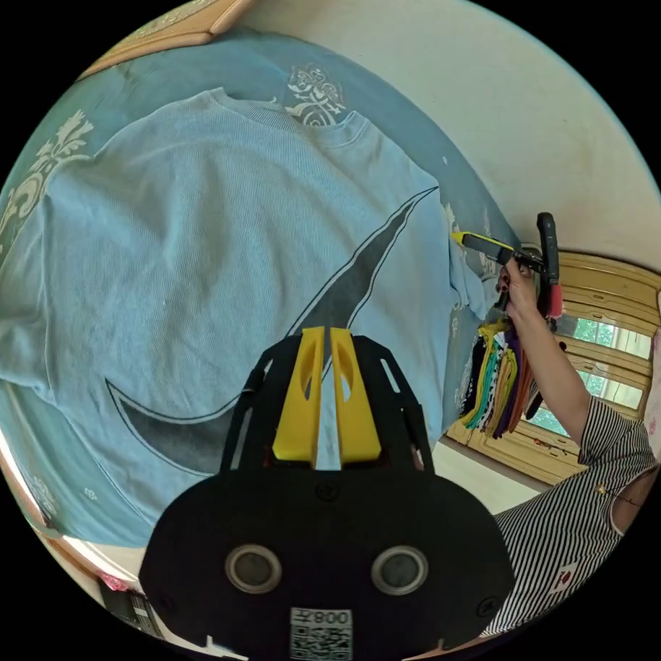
pixel <362, 452> / pixel <221, 298> distance (m) ... 0.164
depth of pixel <388, 225> (m) ... 0.256
depth at pixel <362, 452> (m) ... 0.061
Distance (pixel <388, 225>, pixel <199, 391>) (m) ... 0.302
dist pixel <186, 204> to pixel <467, 309> (m) ... 0.604
distance camera to pixel <467, 309> (m) ... 0.475
